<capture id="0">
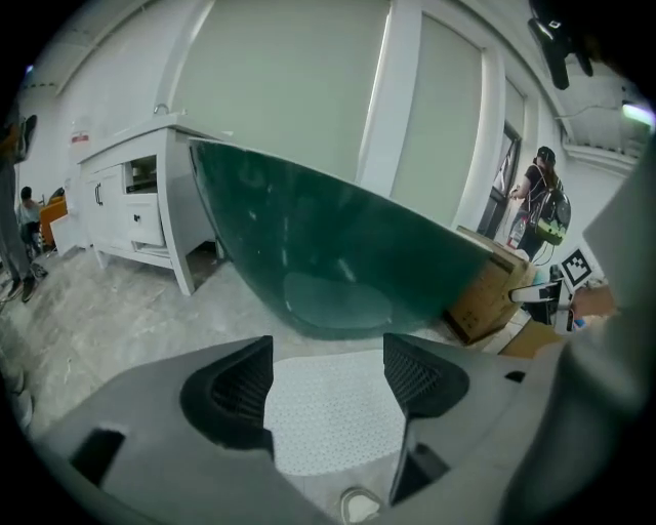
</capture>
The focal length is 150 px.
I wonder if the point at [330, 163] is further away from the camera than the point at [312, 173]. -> yep
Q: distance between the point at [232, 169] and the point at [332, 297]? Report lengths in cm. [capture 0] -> Best guess: 37.1 centimeters.
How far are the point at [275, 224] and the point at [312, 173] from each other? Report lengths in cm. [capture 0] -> Estimated: 11.0 centimeters.
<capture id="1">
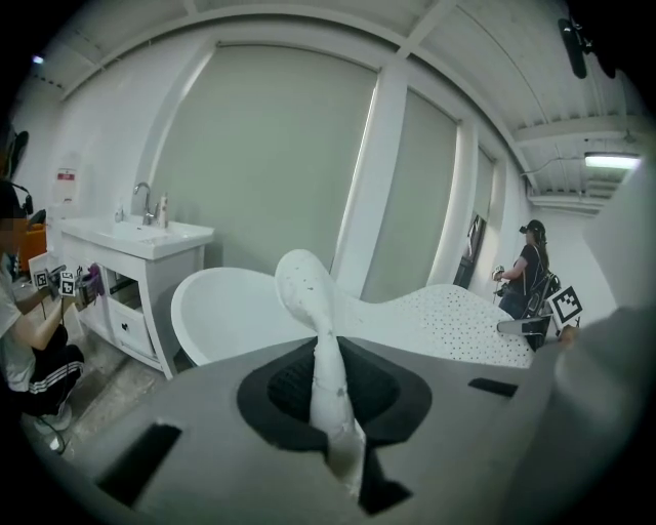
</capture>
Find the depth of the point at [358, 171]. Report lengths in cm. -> Maybe 97.5 centimeters.
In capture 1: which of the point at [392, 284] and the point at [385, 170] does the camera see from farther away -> I'd go with the point at [392, 284].
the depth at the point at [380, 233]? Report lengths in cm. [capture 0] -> 30.6 centimeters, roughly.
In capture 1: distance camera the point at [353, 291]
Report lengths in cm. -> 106.9 centimeters or so.
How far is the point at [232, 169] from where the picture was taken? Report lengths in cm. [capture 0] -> Roughly 21.4 centimeters.
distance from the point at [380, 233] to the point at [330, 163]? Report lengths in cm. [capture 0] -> I get 88.1 centimeters.
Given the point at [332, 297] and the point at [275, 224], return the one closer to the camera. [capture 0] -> The nearer one is the point at [275, 224].
